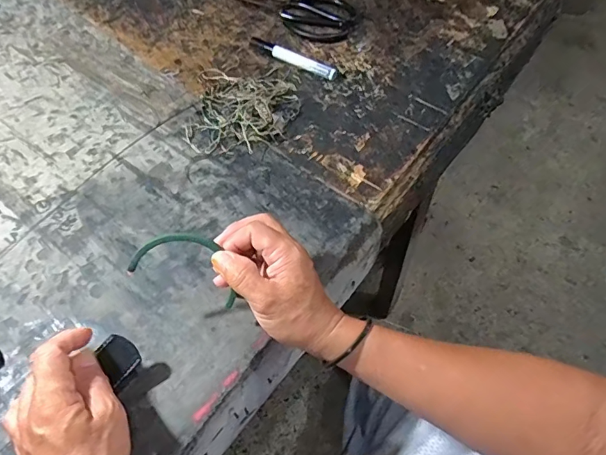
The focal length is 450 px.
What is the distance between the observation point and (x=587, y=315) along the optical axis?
4.146 feet

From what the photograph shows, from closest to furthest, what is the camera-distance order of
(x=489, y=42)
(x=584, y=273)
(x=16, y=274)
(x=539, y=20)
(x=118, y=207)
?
(x=16, y=274)
(x=118, y=207)
(x=489, y=42)
(x=539, y=20)
(x=584, y=273)

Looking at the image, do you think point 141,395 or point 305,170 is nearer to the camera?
point 141,395

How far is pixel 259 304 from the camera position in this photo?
35.8 centimetres

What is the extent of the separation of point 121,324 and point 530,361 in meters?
0.35

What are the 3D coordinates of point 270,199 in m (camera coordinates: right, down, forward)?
(-0.036, -0.030, 0.495)

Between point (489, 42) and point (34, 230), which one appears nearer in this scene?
point (34, 230)

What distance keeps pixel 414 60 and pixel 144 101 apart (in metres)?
0.37

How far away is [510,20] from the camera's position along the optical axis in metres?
0.69

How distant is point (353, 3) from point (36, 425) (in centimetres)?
67.7

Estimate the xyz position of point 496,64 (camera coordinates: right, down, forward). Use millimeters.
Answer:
(279, -234, 650)

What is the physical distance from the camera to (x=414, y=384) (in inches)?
14.17

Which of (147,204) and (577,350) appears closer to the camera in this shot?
(147,204)

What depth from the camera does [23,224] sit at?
47.0 cm

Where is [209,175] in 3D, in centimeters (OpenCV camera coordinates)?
(-10.6, -5.9, 51.3)

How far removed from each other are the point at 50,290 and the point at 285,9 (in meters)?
0.51

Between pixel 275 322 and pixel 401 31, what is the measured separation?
51.2 cm

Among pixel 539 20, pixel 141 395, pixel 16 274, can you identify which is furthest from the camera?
pixel 539 20

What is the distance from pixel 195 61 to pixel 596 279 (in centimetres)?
131.3

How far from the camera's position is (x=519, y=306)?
4.189 feet

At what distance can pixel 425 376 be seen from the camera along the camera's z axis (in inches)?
14.08

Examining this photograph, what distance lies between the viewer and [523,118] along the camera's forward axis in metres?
1.69

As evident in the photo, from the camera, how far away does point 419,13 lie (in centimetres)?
69.8
